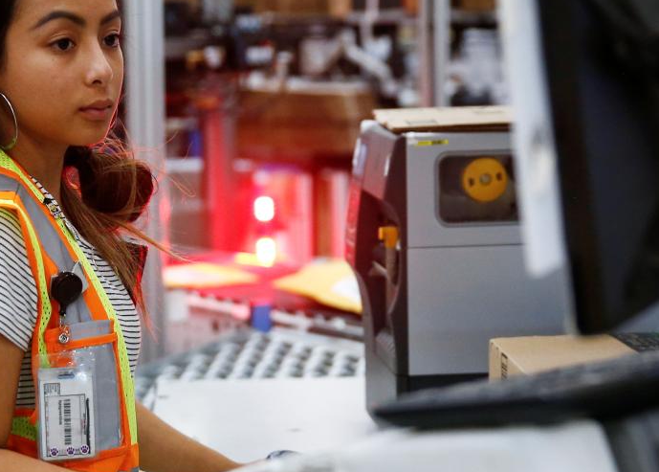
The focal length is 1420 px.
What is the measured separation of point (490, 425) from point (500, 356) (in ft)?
2.98

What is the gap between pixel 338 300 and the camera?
3546mm

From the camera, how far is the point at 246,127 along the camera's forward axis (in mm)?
7911

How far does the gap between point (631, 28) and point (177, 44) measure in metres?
4.94

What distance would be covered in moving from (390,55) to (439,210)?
5967 millimetres

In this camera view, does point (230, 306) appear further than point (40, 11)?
Yes

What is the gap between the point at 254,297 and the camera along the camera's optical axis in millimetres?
3747

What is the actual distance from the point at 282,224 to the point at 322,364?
4.15 meters

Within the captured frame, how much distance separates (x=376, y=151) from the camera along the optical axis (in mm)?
2311

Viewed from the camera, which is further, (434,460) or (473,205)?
(473,205)

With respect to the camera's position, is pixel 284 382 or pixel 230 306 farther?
pixel 230 306

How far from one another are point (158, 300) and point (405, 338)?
5.61 ft

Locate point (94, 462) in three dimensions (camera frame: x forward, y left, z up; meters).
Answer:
(1.47, 0.24, -0.23)

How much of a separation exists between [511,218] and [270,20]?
5376 mm

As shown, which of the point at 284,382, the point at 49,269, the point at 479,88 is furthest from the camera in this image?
the point at 479,88

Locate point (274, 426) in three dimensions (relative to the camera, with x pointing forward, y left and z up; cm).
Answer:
(237, 9, -32)

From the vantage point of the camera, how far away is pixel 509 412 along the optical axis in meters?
0.89

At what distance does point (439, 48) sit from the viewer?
484 centimetres

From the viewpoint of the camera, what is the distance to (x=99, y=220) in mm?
1683

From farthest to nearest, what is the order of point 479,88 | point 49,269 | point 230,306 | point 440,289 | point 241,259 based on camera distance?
1. point 479,88
2. point 241,259
3. point 230,306
4. point 440,289
5. point 49,269

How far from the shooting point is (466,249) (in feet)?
7.14

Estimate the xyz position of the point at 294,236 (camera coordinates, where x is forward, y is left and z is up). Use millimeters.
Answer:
(7680, 191, 0)

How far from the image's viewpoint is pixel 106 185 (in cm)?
171
